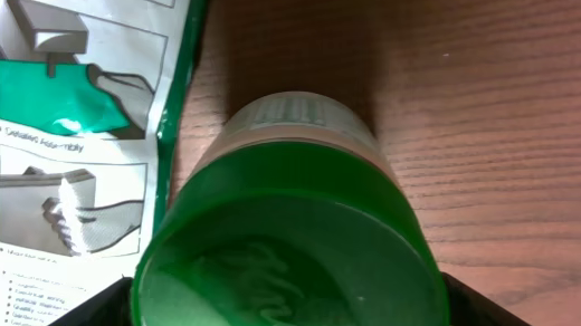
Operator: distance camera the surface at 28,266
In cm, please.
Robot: Depth: 13.2 cm.
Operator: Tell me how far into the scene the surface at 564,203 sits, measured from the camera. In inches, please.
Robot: I'd estimate 6.0 in.
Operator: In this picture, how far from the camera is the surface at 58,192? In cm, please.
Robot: About 12.3 cm from the camera.
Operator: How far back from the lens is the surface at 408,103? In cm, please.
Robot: Its depth is about 13.9 cm.
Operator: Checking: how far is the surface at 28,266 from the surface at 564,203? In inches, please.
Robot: That's roughly 8.5 in.
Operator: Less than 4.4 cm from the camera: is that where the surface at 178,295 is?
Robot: No
